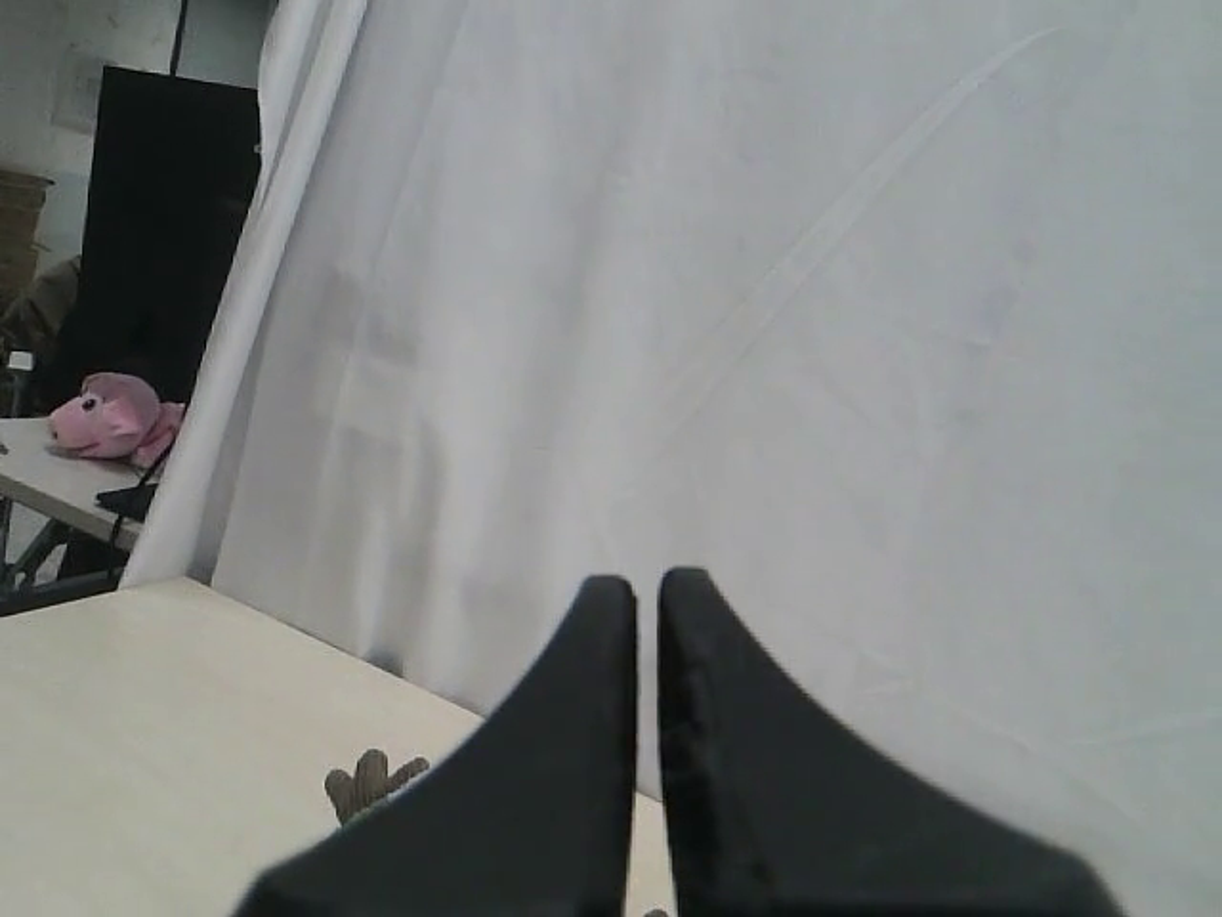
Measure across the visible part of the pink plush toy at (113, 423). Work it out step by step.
True span ≈ 11.6 cm
Edge pixels: (108, 458), (122, 375)
Span in the image = √((122 - 108)² + (458 - 375)²) = 84 px
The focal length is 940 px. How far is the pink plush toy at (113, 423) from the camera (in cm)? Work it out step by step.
Distance = focal length · true span / span in the image = 940 · 11.6 / 84 = 129.8 cm
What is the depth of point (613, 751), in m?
0.075
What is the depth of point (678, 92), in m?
0.782
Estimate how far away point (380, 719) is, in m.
0.823
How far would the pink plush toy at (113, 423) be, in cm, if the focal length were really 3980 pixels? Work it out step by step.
Distance = focal length · true span / span in the image = 3980 · 11.6 / 84 = 549.6 cm
